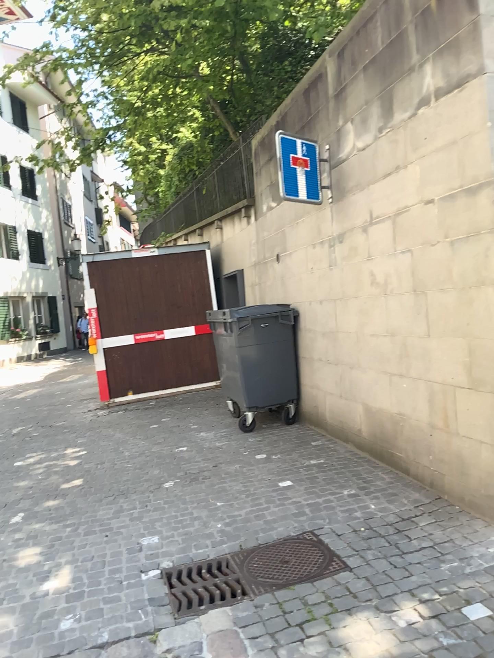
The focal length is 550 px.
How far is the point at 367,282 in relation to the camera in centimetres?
432

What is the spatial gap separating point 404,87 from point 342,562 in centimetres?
297

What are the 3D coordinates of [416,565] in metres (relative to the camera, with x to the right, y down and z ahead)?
(0.84, 1.19, 2.74)

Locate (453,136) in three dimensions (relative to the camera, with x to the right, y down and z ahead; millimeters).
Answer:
(1186, -1106, 3176)

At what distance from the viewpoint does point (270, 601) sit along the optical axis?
258cm

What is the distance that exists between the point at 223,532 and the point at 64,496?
158 cm

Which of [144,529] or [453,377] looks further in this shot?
[144,529]

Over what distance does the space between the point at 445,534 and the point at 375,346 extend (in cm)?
160

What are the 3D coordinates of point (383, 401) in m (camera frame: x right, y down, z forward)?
(1.04, 0.57, 4.22)

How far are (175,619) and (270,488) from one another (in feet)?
5.24

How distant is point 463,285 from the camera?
3.18m

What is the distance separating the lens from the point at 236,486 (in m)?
4.18

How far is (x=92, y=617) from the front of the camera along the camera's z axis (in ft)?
8.58

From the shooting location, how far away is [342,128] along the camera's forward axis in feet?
15.1

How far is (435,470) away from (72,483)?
9.50 feet

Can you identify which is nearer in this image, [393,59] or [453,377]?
[453,377]

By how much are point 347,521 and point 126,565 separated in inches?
52.1

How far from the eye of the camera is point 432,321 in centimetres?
349

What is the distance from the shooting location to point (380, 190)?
4004 millimetres

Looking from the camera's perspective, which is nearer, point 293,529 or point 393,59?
point 293,529

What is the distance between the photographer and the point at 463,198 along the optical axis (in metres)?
3.12
